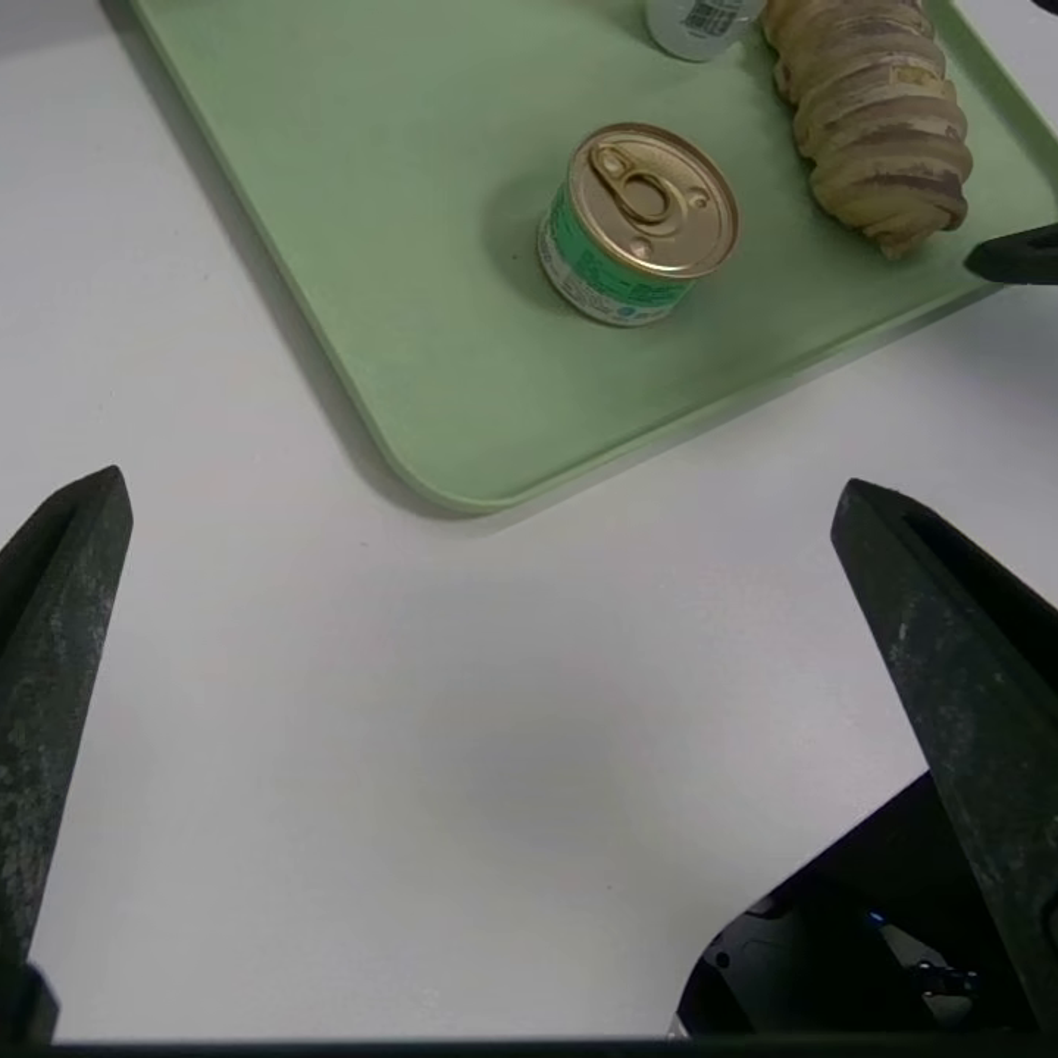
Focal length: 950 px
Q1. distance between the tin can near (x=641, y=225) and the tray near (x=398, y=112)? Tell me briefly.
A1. Around 10.6 centimetres.

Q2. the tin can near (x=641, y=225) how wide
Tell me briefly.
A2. Looks like 7.2 centimetres.

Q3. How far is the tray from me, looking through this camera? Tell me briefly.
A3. Roughly 36.0 centimetres.

